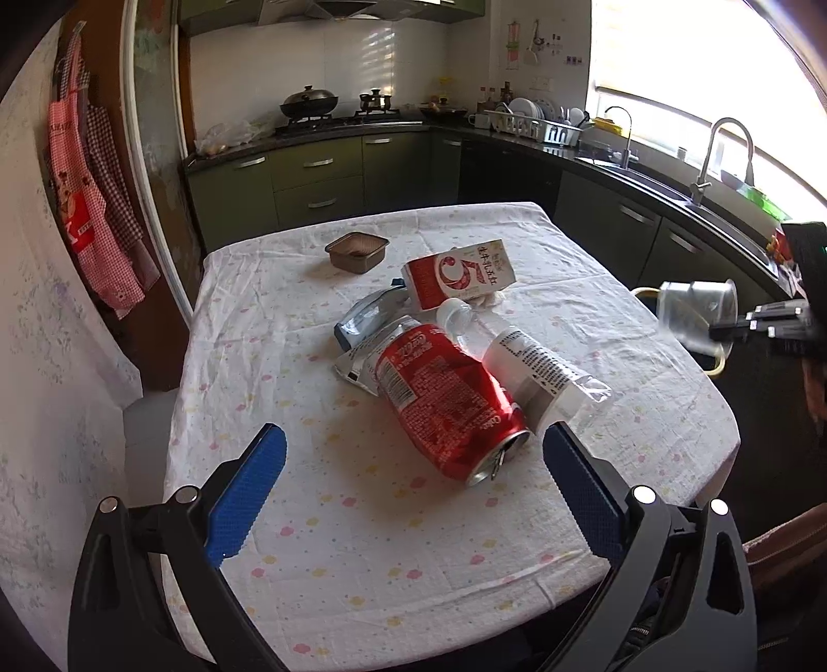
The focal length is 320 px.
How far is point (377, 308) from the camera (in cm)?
31.7
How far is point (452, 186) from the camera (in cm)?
148.6
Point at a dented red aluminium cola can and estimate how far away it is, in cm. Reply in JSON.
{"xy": [449, 405], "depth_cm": 19.9}
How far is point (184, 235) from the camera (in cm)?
101.7
